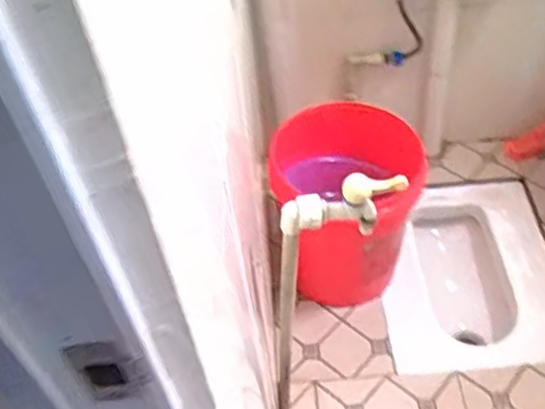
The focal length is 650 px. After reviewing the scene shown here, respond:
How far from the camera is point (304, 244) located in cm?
123.3

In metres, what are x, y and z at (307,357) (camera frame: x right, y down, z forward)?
(0.075, 0.322, 1.375)

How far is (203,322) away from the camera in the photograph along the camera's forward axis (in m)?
0.87

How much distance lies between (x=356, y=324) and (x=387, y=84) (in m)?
0.56

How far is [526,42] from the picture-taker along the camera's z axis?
4.869 feet

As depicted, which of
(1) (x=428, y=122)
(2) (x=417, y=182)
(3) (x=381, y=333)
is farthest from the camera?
(1) (x=428, y=122)

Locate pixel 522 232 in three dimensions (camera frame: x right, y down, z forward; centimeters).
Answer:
(60.4, 6.8, 154.8)

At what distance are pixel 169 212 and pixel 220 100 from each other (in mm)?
144

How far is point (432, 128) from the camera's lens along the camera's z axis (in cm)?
162.4

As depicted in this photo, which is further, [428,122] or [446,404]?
[428,122]

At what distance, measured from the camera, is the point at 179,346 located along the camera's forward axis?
13.97 inches

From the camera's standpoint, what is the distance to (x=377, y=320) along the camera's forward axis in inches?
56.82

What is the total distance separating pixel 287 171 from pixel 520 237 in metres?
0.64

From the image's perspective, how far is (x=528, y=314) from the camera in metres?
1.43

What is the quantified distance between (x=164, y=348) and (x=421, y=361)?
111.7 cm

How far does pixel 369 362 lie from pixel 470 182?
0.56 meters

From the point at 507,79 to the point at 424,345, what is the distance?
67.1cm

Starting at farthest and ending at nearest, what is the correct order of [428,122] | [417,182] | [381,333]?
[428,122] > [381,333] > [417,182]

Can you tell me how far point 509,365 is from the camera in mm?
1350

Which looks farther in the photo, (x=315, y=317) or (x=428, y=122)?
(x=428, y=122)

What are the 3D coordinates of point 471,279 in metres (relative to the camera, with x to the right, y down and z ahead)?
(0.480, 0.180, 1.553)

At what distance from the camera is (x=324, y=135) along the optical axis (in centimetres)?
128.1

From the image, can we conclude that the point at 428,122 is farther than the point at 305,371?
Yes
